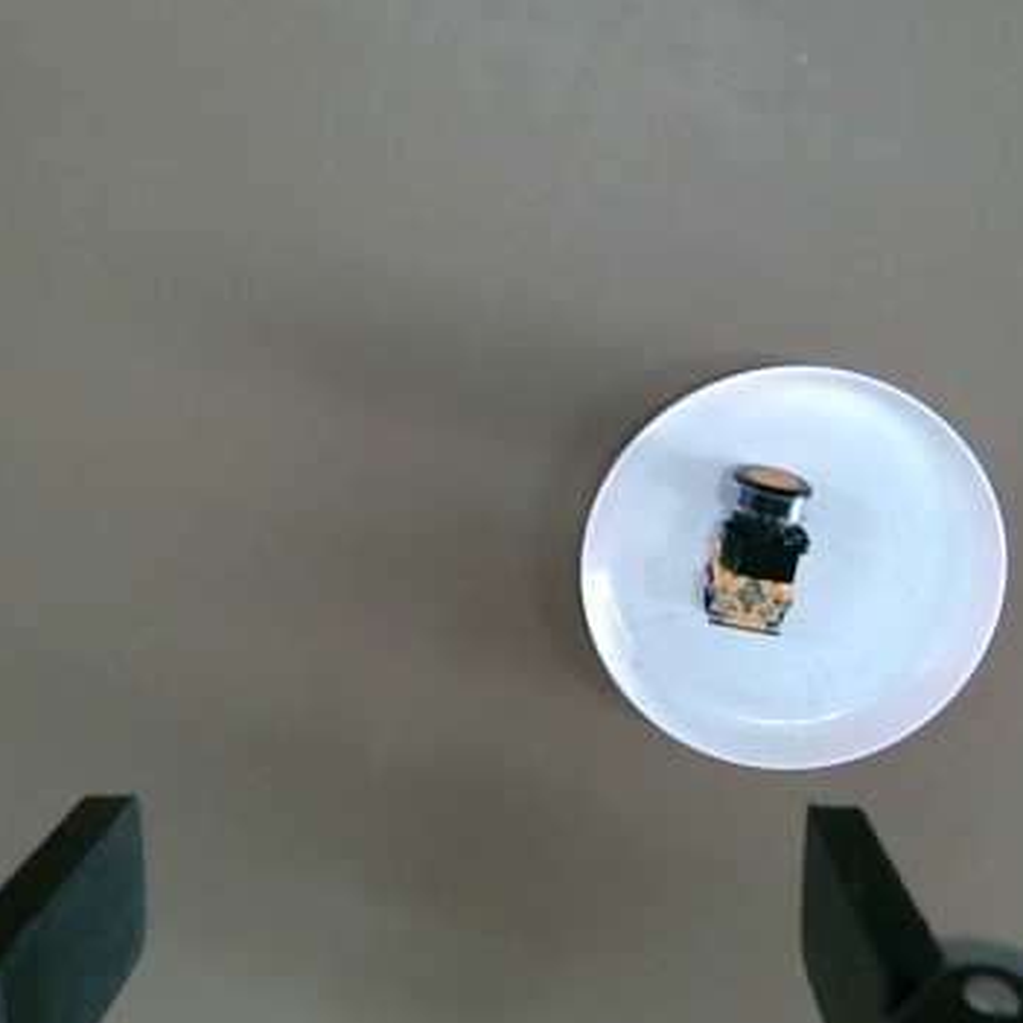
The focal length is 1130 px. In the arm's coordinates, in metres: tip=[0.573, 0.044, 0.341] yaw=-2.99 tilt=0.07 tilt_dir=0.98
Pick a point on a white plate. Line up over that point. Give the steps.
White plate: pixel (896, 607)
Where the gripper would land: (563, 424)
Offset right in the picture ~ 0.149 m
Offset up in the picture ~ -0.084 m
Picture right, in the arm's axes = (cos(yaw), sin(yaw)) = (cos(-2.99), sin(-2.99)) = (-0.989, -0.151)
Picture up, in the arm's axes = (-sin(yaw), cos(yaw)) = (0.151, -0.989)
Move = offset right * picture right + offset up * picture up = 0.149 * (-0.989, -0.151) + (-0.084) * (0.151, -0.989) = (-0.160, 0.061) m
Target = tip + move = (0.573, 0.044) + (-0.160, 0.061) = (0.413, 0.105) m
Distance to move = sqrt((-0.160)**2 + 0.061**2) = 0.171 m
Lined up before the move (within 0.02 m)? 0.171 >= 0.02, so no
